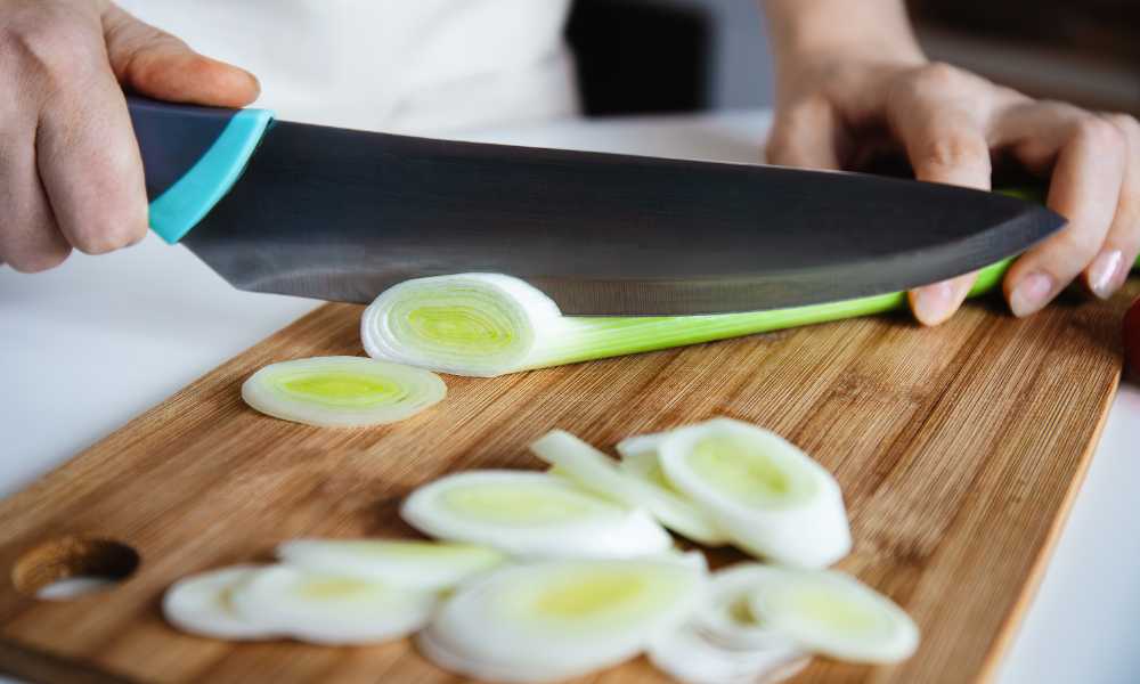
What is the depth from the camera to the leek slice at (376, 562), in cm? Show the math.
Edge pixels: (276, 551), (501, 562)
Physical size across the line of sight: about 4.0 cm
Apparent size = sqrt((501 - 276)^2 + (562 - 551)^2) = 225 px
Focal length: about 1760 px
Distance from the camera = focal length * physical size / apparent size = 1760 * 4.0 / 225 = 31.3 cm
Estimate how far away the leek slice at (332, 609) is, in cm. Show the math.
Edge pixels: (232, 591), (419, 627)
Physical size across the line of sight: about 3.3 cm
Apparent size = sqrt((419 - 232)^2 + (627 - 591)^2) = 190 px
Distance from the camera = focal length * physical size / apparent size = 1760 * 3.3 / 190 = 30.6 cm
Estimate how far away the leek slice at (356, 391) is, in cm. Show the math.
Edge pixels: (241, 391), (446, 391)
Physical size across the line of sight: about 4.3 cm
Apparent size = 446 - 241 = 205 px
Distance from the camera = focal length * physical size / apparent size = 1760 * 4.3 / 205 = 36.9 cm
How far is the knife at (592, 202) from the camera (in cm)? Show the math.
Edge pixels: (132, 131), (1063, 225)
Physical size across the line of sight: about 20.7 cm
Apparent size = sqrt((1063 - 132)^2 + (225 - 131)^2) = 936 px
Distance from the camera = focal length * physical size / apparent size = 1760 * 20.7 / 936 = 38.9 cm
